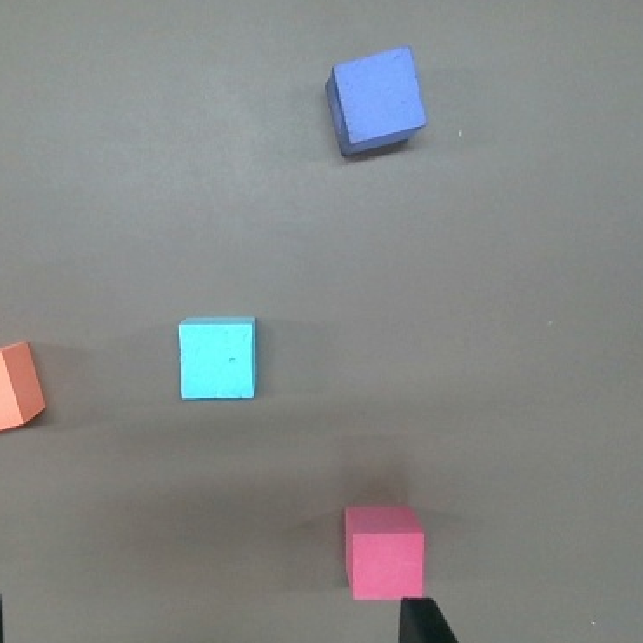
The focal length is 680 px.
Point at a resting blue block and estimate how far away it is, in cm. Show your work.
Position in the image: (374, 98)
Endpoints: (364, 58), (388, 145)
Size in pixels = sqrt((388 - 364)^2 + (145 - 58)^2) = 90 px
Physical size: about 6.6 cm
Depth = focal length * physical size / size in pixels = 680 * 6.6 / 90 = 49.9 cm
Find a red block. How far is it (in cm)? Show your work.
Position in the image: (386, 541)
Endpoints: (384, 508), (384, 598)
Size in pixels = 598 - 508 = 90 px
Physical size: about 7.5 cm
Depth = focal length * physical size / size in pixels = 680 * 7.5 / 90 = 56.7 cm
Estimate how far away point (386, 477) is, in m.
0.604
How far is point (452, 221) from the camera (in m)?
0.569
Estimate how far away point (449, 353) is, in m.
0.586
